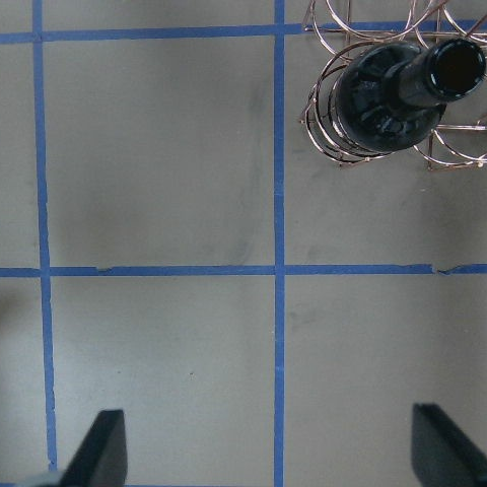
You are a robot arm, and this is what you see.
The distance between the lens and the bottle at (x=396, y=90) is 266mm.
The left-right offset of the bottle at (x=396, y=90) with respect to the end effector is 82mm to the right.
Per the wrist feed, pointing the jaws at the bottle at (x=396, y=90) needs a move up.
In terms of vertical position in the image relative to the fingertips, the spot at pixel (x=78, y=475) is further down.
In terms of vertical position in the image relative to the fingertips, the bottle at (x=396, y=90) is further up.
